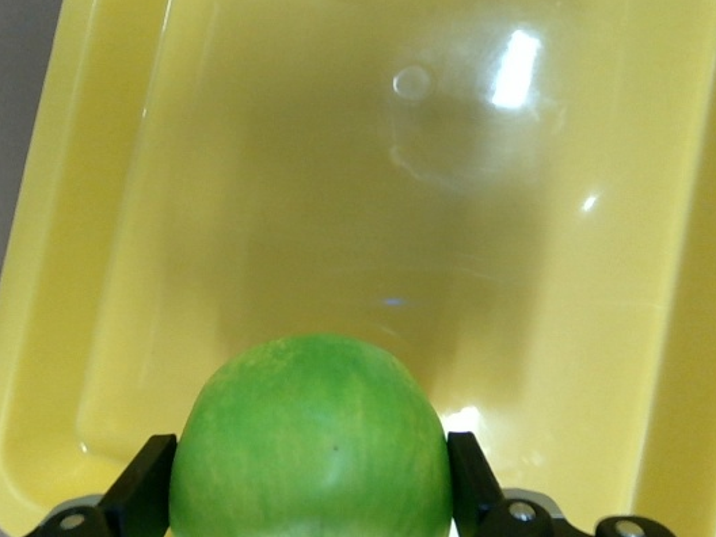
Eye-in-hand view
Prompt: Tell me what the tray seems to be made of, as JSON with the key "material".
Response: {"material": "plastic"}

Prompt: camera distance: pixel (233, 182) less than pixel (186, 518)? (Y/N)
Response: N.

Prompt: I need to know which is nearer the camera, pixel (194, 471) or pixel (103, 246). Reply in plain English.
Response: pixel (194, 471)

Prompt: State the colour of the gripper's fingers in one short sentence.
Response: The gripper's fingers are black.

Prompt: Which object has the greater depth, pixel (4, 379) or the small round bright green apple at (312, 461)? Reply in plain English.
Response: pixel (4, 379)

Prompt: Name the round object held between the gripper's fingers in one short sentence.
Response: It looks like an apple.

